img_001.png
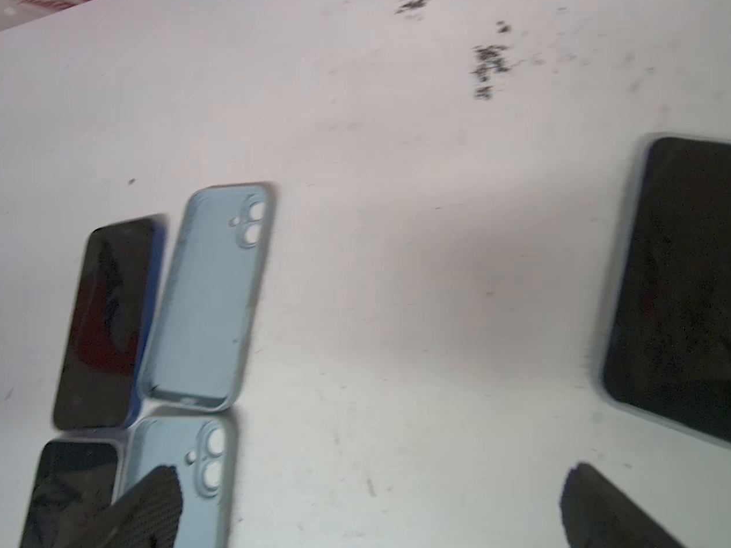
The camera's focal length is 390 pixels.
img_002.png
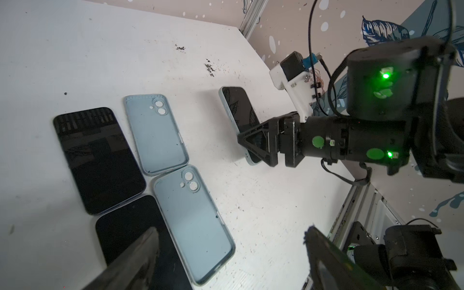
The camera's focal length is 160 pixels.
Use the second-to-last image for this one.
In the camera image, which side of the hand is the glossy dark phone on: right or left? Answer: right
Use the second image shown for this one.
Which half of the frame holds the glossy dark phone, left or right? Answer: left
